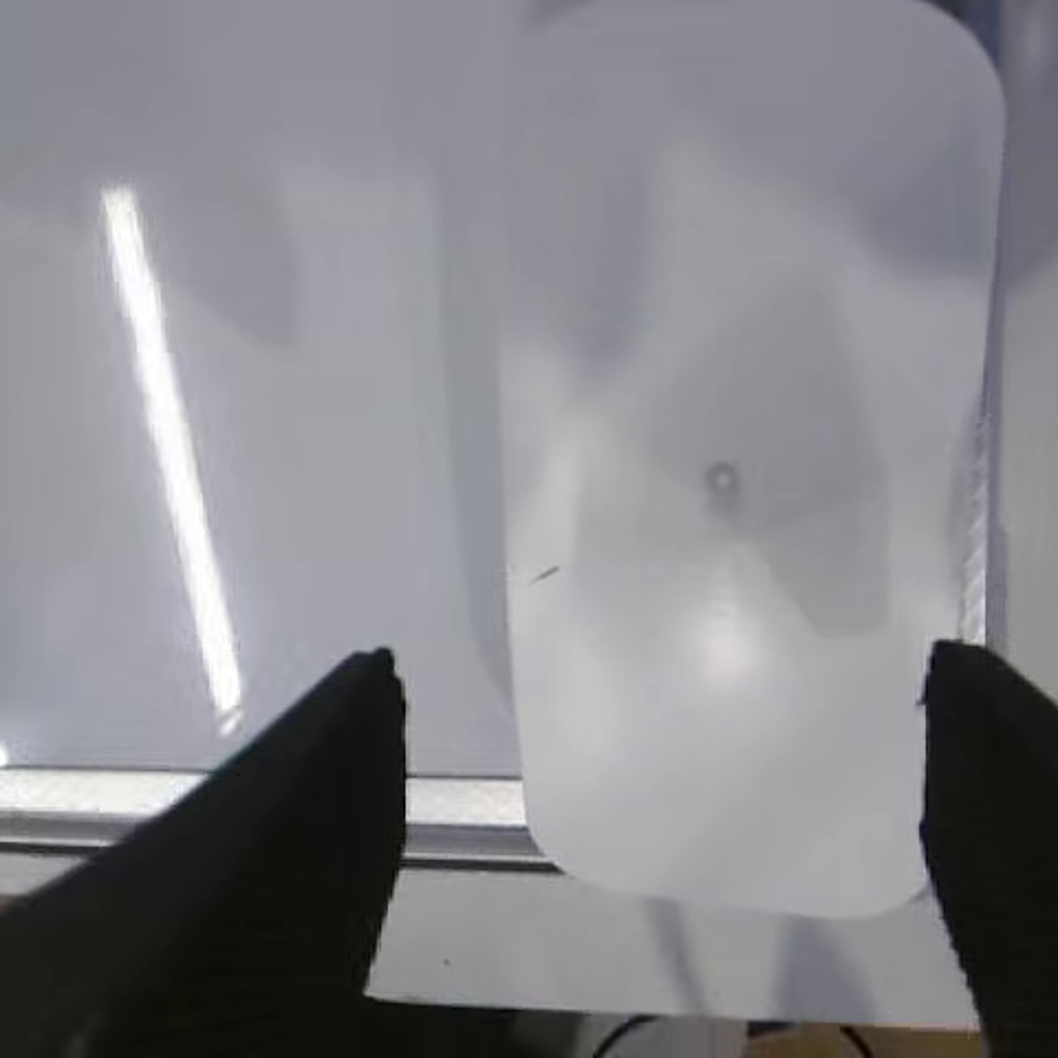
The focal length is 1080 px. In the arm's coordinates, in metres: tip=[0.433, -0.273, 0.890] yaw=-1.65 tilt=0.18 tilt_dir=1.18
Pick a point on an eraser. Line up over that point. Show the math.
Eraser: at (741, 441)
Spot straight below the gripper: (686, 609)
Gap right in the picture ≈ 0.007 m
Gap up in the picture ≈ 0.024 m
Picture right, in the arm's axes = (cos(yaw), sin(yaw)) = (cos(-1.65), sin(-1.65)) = (-0.079, -0.997)
Picture up, in the arm's axes = (-sin(yaw), cos(yaw)) = (0.997, -0.079)
Move = gap right * picture right + gap up * picture up = 0.007 * (-0.079, -0.997) + 0.024 * (0.997, -0.079) = (0.023, -0.009) m
New position = tip + move = (0.433, -0.273) + (0.023, -0.009) = (0.456, -0.282) m
Length of the move = sqrt(0.023^2 + (-0.009)^2) = 0.025 m
Lined up before the move (within 0.02 m)? 0.025 >= 0.02, so no
